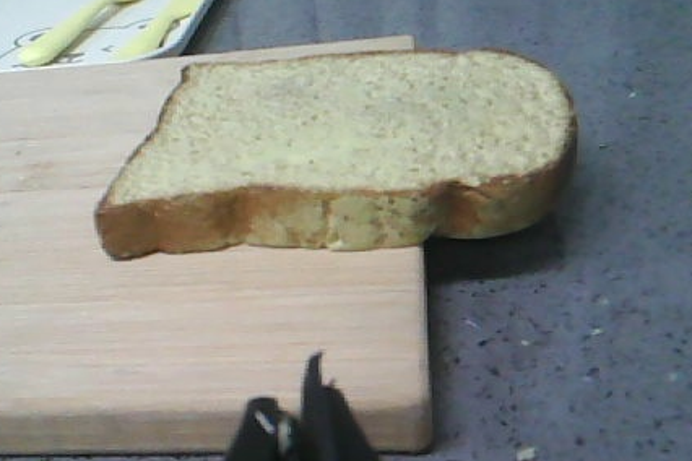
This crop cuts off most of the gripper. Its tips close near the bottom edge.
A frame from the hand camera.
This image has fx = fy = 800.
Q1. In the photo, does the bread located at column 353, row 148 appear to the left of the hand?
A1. No.

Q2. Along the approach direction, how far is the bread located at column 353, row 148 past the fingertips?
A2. About 15.0cm, forward only.

